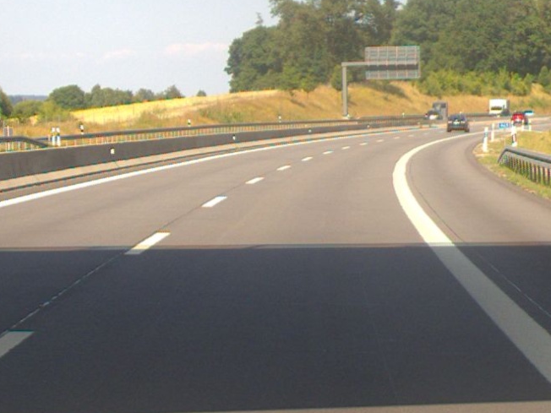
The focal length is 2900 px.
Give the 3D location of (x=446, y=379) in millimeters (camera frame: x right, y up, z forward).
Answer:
(1013, -1017, 17154)

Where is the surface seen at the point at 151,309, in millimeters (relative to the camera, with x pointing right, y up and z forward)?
(-986, -818, 23121)

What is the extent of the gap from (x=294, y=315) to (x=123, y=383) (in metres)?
5.80

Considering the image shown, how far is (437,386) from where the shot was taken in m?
16.6

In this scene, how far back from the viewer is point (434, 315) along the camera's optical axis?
22.6 m

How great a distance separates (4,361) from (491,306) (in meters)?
6.69

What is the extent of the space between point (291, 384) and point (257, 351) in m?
2.42

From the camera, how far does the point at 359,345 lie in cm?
1943

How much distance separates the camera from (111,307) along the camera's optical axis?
76.3 feet

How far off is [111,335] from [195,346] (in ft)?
3.49

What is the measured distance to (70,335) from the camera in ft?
65.7

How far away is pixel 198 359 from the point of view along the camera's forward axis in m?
18.4

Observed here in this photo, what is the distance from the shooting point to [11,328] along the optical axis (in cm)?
2082

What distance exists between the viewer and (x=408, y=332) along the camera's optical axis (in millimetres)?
20630

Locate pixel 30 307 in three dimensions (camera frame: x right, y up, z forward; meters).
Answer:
(-1.95, -0.80, 23.14)

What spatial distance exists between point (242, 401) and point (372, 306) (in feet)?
26.4

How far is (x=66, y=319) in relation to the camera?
21744 millimetres

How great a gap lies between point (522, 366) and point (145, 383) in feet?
8.71
